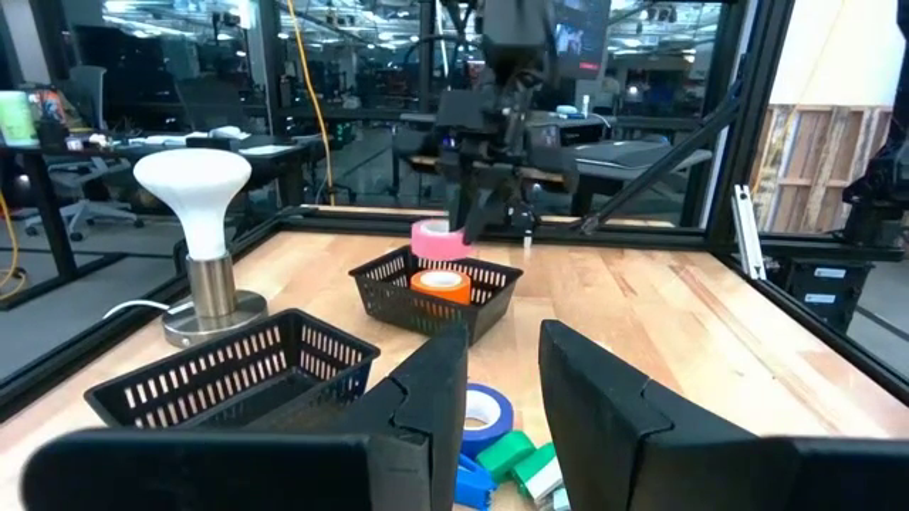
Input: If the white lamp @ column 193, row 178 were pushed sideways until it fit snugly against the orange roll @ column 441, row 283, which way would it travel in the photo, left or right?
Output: right
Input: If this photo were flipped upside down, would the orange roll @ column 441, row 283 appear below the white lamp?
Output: no
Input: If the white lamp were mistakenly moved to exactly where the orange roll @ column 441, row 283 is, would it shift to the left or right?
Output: right
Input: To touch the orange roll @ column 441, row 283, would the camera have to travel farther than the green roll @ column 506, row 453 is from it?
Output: yes
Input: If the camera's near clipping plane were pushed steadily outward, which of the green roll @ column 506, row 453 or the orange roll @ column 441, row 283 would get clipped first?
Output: the green roll
